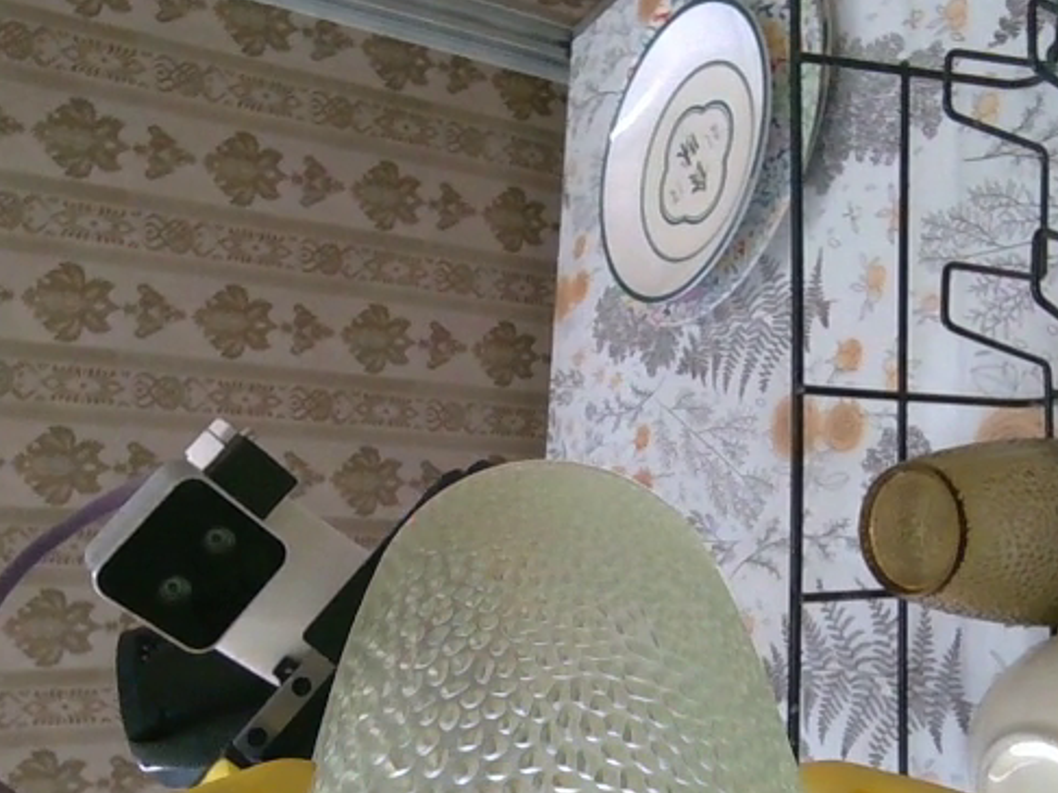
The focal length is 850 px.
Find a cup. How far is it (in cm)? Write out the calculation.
Pixel: (1013, 530)
Edge pixels: (1001, 443), (1001, 621)
Apparent span = 621 − 443 = 178 px
True span ≈ 6.4 cm
Depth = focal length × true span ÷ apparent span = 850 × 6.4 ÷ 178 = 30.6 cm
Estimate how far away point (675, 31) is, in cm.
58.7
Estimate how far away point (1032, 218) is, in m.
0.376
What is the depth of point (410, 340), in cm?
85.7
